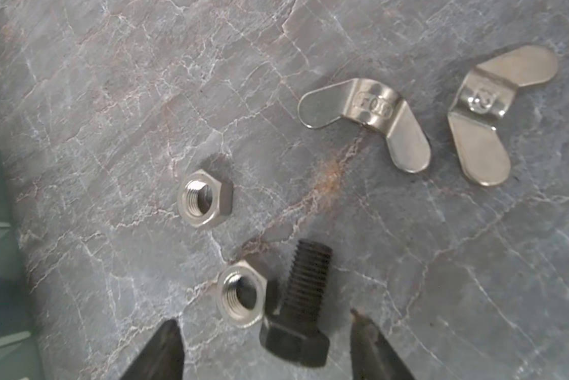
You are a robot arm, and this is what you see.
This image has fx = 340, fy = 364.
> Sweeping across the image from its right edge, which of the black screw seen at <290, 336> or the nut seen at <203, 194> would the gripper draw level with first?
the black screw
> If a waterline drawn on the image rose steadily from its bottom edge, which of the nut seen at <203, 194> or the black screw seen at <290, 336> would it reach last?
the nut
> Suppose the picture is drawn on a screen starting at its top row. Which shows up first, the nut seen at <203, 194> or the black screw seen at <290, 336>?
the nut
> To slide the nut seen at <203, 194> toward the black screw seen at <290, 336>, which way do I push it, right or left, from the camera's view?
right
